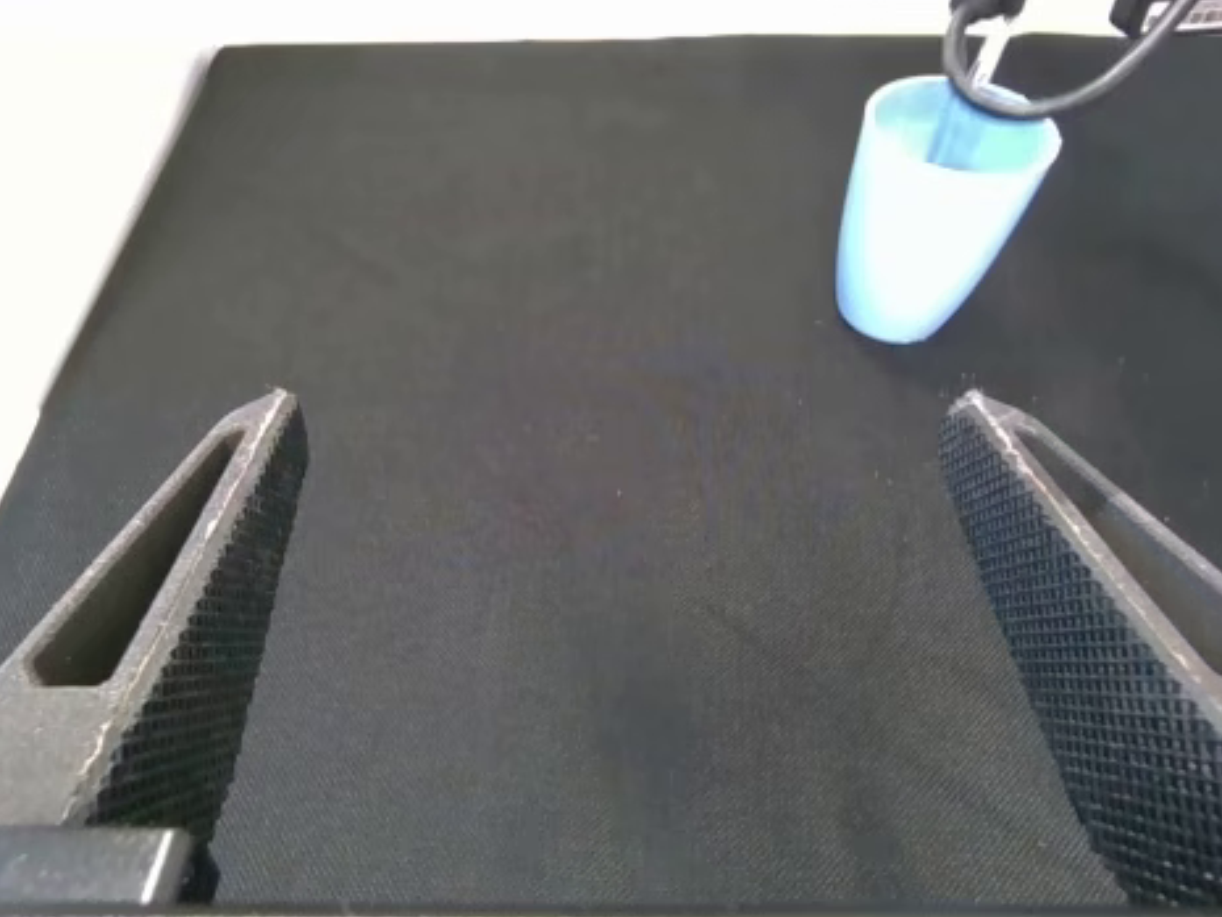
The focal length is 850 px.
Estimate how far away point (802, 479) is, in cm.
36.1
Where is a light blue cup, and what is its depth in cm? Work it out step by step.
Pixel: (931, 216)
Opposite edges: (849, 183), (1002, 246)
Apparent size = √((1002 - 849)² + (246 - 183)²) = 165 px
Actual size ≈ 6.9 cm
Depth = focal length · actual size / apparent size = 850 · 6.9 / 165 = 35.5 cm
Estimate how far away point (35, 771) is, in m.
0.071
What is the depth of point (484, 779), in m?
0.283
